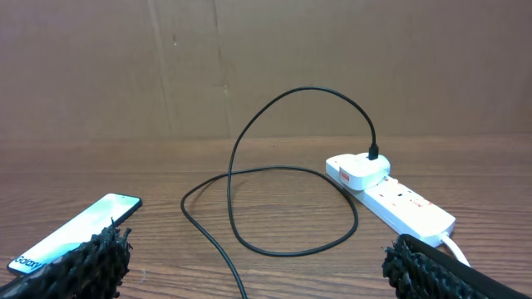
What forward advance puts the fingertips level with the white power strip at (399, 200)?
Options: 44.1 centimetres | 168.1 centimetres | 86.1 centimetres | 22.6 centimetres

22.6 centimetres

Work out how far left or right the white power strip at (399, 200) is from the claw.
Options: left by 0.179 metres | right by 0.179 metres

right by 0.179 metres

